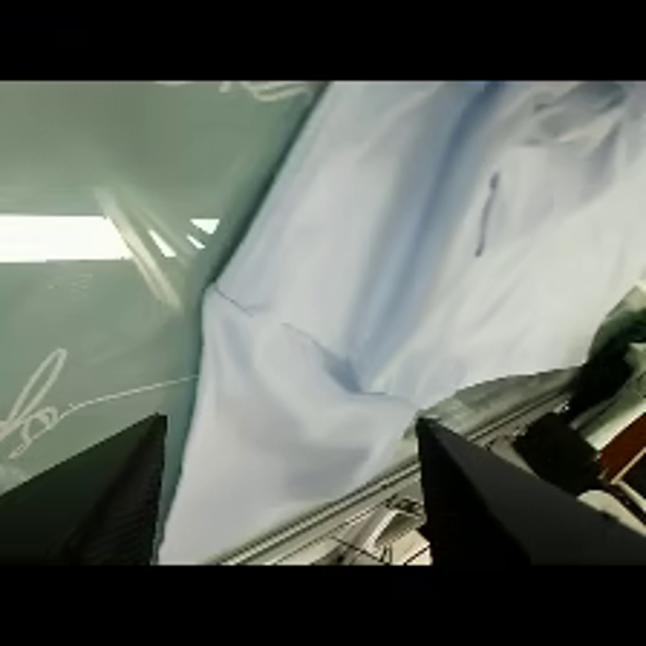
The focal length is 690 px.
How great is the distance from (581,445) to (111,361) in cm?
67.8

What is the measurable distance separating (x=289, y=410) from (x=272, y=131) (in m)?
0.160

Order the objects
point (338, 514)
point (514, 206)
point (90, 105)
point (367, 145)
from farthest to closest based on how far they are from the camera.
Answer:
point (338, 514) → point (514, 206) → point (367, 145) → point (90, 105)

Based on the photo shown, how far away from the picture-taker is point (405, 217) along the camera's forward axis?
30.6 cm

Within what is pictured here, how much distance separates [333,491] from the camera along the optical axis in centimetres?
48.9

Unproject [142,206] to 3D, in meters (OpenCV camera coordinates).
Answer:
(-0.045, -0.036, 0.196)

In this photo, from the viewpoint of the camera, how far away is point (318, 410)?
0.365 metres

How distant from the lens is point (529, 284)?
1.580 ft

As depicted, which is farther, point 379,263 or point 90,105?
point 379,263

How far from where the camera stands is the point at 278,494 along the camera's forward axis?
1.368 ft

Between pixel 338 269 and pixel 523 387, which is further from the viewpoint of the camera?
pixel 523 387

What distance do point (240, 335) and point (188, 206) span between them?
2.79 inches

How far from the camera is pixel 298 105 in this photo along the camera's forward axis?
217 mm

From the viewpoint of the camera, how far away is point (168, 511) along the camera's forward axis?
1.101 ft

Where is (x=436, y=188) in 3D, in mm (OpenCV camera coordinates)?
(61, -65, 311)

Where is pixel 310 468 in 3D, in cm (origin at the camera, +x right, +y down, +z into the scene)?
(0.5, 8.2, 42.0)

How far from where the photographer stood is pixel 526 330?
0.552m

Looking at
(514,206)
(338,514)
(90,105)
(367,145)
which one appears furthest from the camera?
(338,514)

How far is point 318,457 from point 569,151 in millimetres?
225

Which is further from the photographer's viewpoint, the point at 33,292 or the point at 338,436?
the point at 338,436

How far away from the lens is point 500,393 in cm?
64.2

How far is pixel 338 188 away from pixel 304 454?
0.184m
